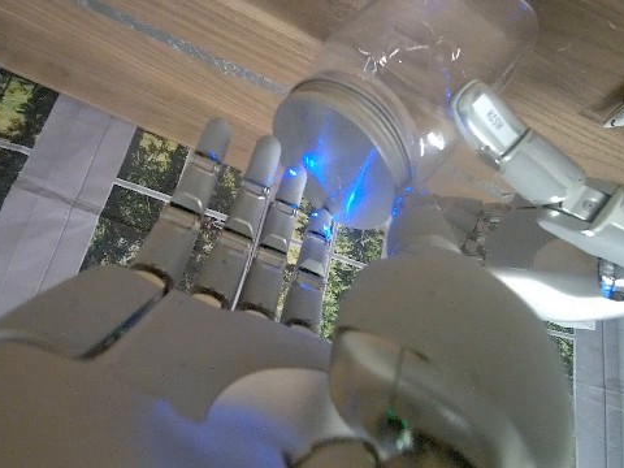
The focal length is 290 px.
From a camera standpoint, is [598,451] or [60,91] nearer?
[60,91]

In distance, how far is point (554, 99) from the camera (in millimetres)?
285

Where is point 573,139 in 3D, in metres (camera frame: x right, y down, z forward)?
(0.254, -0.084, 0.318)

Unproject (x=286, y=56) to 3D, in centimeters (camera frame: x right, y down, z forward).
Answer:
(-2.8, -17.2, 31.0)

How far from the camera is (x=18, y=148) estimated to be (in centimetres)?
47.2

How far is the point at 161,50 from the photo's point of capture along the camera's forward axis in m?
0.344

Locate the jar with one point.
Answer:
[433,53]

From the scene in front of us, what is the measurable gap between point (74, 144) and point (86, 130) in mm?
33

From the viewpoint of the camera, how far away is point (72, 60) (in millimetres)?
405

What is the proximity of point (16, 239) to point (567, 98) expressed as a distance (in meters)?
0.749

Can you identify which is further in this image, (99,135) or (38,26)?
(99,135)

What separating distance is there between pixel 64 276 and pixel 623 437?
1158 millimetres

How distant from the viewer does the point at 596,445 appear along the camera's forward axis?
2.201 feet

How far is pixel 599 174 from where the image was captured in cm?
35.2

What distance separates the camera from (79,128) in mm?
508

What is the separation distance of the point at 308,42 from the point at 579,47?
21.1 centimetres

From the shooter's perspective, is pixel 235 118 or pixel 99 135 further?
pixel 99 135

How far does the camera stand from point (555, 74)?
26.6 cm

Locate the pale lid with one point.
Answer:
(349, 160)
